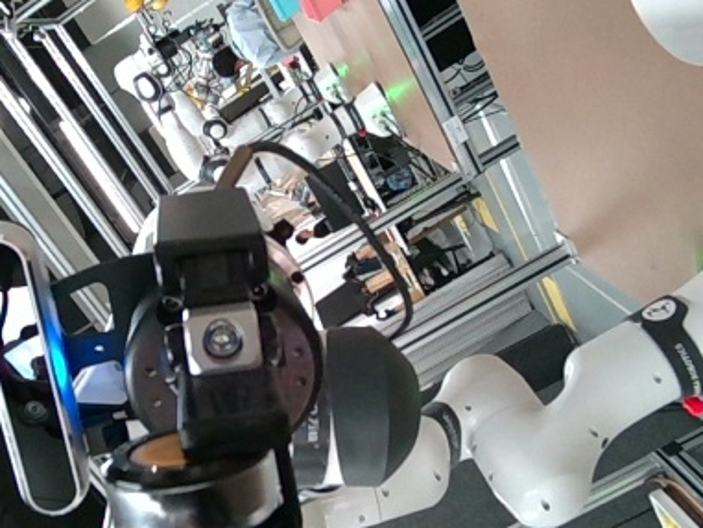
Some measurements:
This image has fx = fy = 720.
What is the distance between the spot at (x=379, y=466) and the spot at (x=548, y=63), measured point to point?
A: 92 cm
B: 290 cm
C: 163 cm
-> A: 92 cm
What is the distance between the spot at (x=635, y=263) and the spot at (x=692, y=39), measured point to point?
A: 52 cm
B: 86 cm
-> B: 86 cm
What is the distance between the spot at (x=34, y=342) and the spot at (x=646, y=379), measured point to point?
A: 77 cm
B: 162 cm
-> A: 77 cm
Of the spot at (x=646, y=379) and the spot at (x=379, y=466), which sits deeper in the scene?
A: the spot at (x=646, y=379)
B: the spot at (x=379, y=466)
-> A: the spot at (x=646, y=379)
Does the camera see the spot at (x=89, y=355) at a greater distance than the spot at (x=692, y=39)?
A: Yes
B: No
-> B: No
